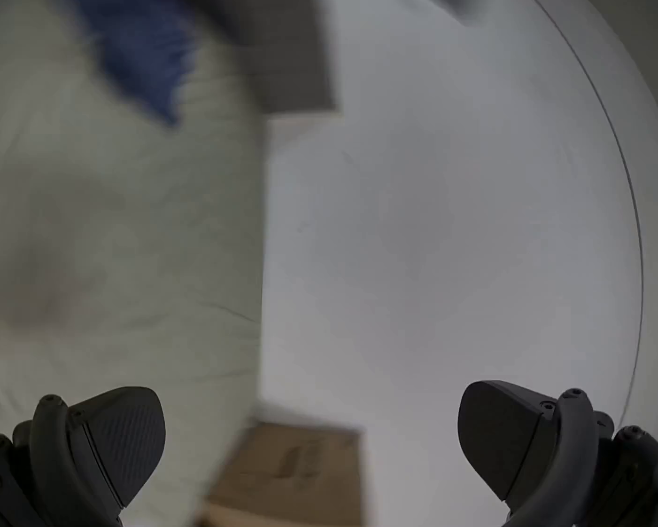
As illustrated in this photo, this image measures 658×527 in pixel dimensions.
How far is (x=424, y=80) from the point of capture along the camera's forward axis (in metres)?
1.078

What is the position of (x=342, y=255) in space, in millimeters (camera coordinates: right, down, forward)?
(57, -33, 1101)

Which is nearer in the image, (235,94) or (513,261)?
(235,94)

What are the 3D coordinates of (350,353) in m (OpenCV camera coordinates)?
(0.091, 0.379, 1.083)

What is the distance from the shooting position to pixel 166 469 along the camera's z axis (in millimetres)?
475

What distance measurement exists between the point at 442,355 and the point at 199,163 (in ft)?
3.728

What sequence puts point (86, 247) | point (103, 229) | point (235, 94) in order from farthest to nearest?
1. point (235, 94)
2. point (103, 229)
3. point (86, 247)

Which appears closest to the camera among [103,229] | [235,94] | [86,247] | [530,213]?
[86,247]

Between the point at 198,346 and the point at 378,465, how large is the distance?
3.220 ft

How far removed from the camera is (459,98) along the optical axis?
3.506 feet

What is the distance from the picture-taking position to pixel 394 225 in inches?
42.80

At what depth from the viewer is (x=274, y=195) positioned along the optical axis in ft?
3.643

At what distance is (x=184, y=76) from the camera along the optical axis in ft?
1.284

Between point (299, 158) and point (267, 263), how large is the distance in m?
0.482

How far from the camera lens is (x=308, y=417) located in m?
1.056

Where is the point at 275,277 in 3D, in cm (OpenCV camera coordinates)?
(-22.4, 6.0, 111.1)

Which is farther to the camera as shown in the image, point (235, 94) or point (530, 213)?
point (530, 213)

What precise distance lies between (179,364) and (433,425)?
1.085 m

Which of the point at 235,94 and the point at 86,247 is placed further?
the point at 235,94

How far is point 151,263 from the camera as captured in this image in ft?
1.376

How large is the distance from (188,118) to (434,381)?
126.8cm

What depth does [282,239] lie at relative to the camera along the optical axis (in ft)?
3.645

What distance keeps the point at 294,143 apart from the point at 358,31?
820 mm
